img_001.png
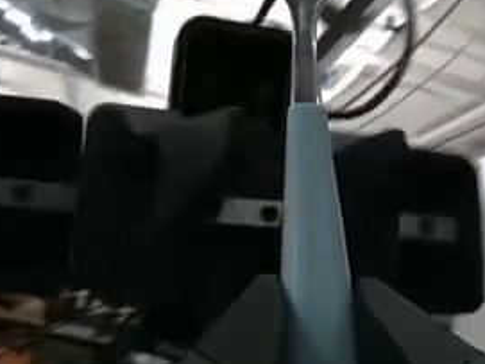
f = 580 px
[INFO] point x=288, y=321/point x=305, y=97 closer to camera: point x=288, y=321
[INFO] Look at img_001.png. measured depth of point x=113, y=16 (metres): 3.35
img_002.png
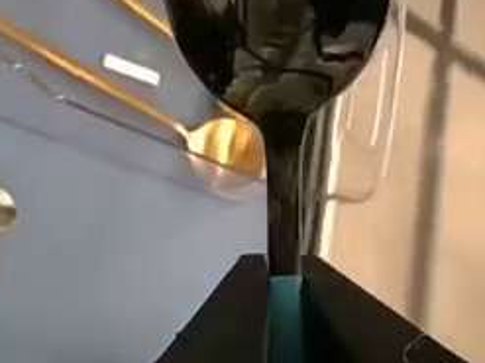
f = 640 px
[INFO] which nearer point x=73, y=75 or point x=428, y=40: point x=73, y=75
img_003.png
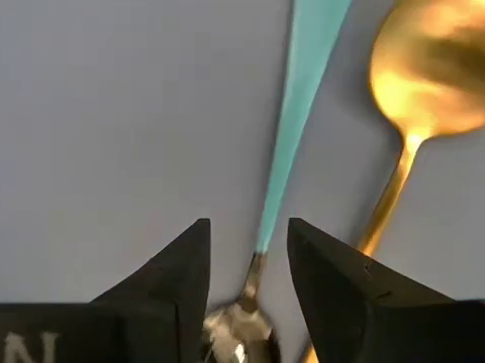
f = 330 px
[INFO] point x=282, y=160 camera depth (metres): 0.12
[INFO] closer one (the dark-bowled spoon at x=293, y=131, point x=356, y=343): point x=356, y=343
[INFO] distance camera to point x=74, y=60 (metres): 0.12
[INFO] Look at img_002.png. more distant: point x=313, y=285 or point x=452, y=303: point x=452, y=303
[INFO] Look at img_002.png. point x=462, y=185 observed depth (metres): 1.96
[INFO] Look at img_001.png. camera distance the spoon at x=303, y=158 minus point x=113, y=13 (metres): -3.20
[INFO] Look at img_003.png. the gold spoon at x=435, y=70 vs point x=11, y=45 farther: point x=11, y=45
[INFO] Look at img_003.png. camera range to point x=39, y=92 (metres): 0.13
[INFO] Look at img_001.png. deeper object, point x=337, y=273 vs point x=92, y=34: point x=92, y=34
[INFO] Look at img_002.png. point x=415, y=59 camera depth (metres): 1.92
